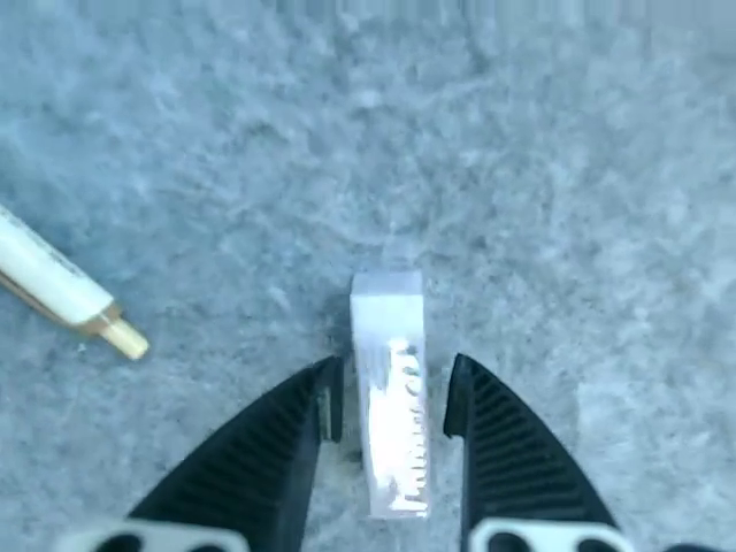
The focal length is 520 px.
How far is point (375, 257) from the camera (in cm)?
11.9
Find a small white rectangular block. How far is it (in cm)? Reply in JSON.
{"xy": [389, 436], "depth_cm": 12.2}
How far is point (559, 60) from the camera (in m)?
0.10
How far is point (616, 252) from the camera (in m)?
0.12
